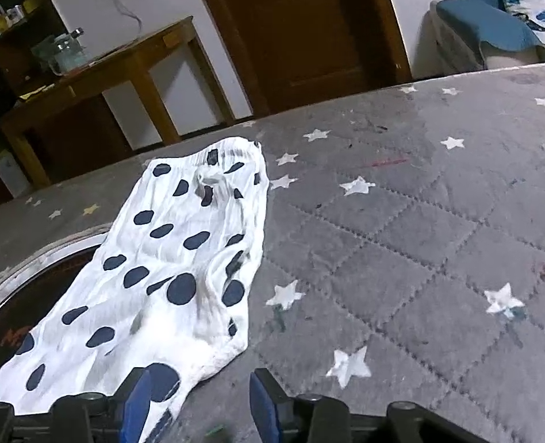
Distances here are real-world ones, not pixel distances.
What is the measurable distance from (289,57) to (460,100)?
6.471 ft

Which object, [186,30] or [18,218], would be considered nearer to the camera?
[18,218]

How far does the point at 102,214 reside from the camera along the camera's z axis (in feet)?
1.49

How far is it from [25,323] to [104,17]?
219.5 centimetres

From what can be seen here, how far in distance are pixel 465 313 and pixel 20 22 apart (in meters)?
2.88

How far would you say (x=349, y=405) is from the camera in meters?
0.17

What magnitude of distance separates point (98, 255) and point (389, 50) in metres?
1.99

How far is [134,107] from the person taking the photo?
233.5 cm

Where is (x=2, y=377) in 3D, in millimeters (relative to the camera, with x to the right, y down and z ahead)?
(-189, 109, 243)

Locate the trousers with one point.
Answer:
(152,291)

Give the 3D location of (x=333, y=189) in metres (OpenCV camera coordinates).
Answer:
(0.048, -0.026, 0.332)

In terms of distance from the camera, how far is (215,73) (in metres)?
2.15

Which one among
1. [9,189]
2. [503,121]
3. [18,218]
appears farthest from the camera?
[9,189]

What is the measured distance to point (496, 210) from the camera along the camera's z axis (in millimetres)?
251

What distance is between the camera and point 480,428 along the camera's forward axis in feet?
0.47

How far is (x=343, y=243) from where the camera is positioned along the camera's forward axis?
0.27 m

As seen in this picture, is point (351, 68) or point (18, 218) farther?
point (351, 68)

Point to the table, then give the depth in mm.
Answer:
(458, 250), 234 mm

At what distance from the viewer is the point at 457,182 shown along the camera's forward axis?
291 mm
